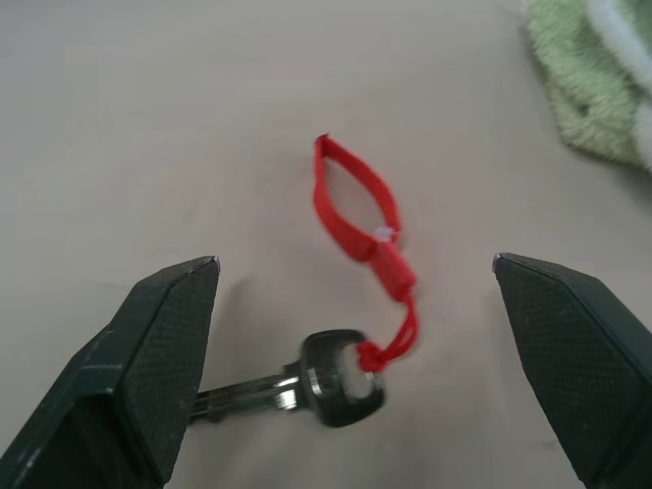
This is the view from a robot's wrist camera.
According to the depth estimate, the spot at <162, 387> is 6.8 cm from the camera.
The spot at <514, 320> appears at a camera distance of 9.3 cm.
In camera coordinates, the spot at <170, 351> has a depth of 7.1 cm.
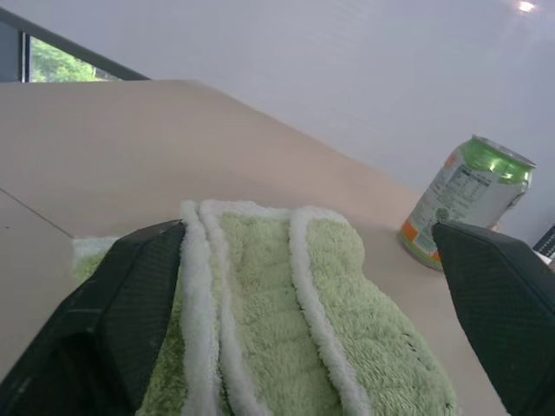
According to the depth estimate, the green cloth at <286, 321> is 11.1 cm from the camera.
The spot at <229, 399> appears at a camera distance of 8.1 cm.
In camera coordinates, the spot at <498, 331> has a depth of 7.2 cm.
